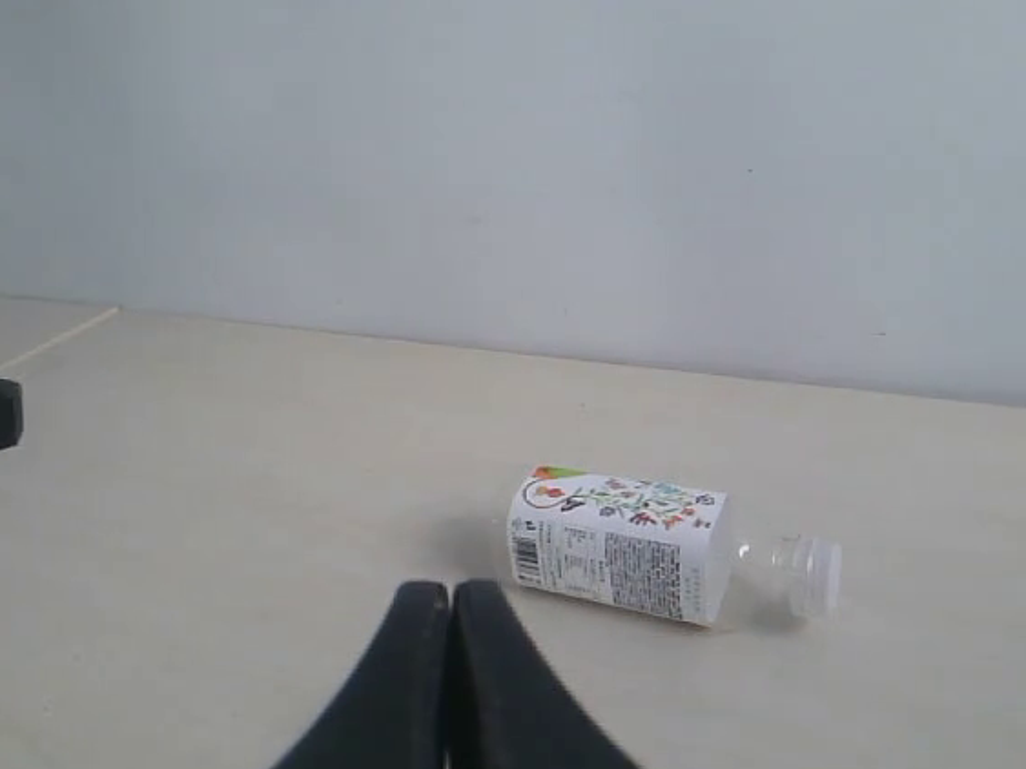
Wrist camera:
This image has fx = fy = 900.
If a robot asked for the leftmost of the bottle at <656, 549> and the white cap at <815, 585> picked the bottle at <656, 549>, did it make a mistake?

No.

In the camera's view, which way would the bottle at <656, 549> need to slide to line up with the white cap at <815, 585>: left or right?

Right.

